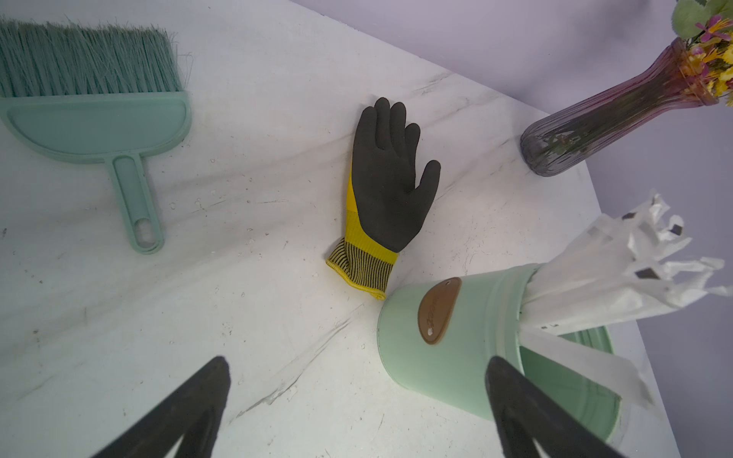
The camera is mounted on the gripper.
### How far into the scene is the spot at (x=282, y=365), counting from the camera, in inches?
8.9

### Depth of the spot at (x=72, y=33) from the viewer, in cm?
21.3

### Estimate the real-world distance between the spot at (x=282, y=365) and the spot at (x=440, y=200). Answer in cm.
27.5

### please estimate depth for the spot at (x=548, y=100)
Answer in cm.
58.5

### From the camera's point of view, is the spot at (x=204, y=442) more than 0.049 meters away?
Yes

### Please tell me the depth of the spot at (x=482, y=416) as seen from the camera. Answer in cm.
17.7

